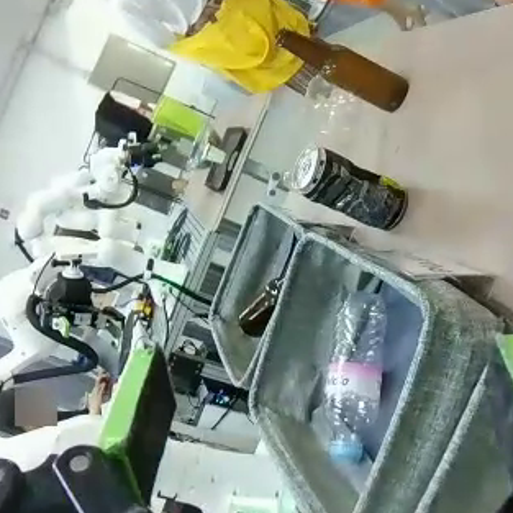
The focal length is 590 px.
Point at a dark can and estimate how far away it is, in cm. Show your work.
Location: (328, 179)
Edge pixels: (295, 164), (403, 211)
Span in pixels = √((403 - 295)² + (211 - 164)²) = 118 px
Actual span ≈ 13.6 cm
Depth = focal length · actual span / span in pixels = 590 · 13.6 / 118 = 68.0 cm
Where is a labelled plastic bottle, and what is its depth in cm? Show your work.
Location: (356, 361)
Edge pixels: (326, 374), (380, 379)
Span in pixels = √((380 - 326)² + (379 - 374)²) = 54 px
Actual span ≈ 5.4 cm
Depth = focal length · actual span / span in pixels = 590 · 5.4 / 54 = 59.0 cm
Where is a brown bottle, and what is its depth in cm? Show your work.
Location: (341, 66)
Edge pixels: (279, 33), (403, 99)
Span in pixels = √((403 - 279)² + (99 - 33)²) = 140 px
Actual span ≈ 19.3 cm
Depth = focal length · actual span / span in pixels = 590 · 19.3 / 140 = 81.3 cm
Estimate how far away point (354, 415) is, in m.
0.566
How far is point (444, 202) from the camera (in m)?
0.621
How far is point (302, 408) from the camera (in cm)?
66.1
